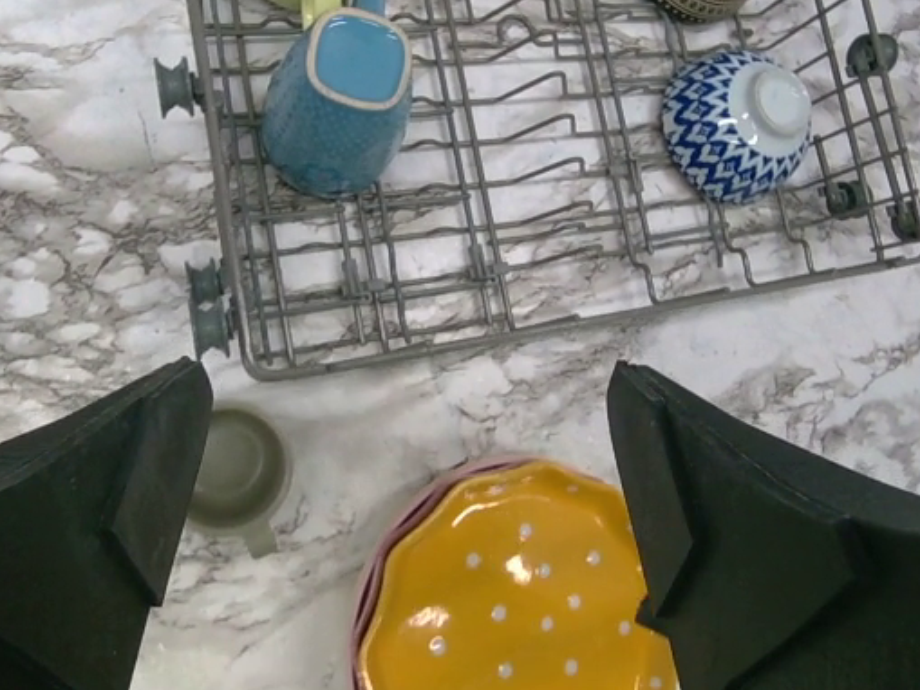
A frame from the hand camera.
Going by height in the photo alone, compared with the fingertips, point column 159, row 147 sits higher.
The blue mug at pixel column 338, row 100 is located 0.217 metres from the end effector's fingertips.
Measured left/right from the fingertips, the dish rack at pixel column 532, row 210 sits 0.070 metres to the right.
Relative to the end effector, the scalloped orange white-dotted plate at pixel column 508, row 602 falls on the right.
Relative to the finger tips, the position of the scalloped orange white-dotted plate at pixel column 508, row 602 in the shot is lower.
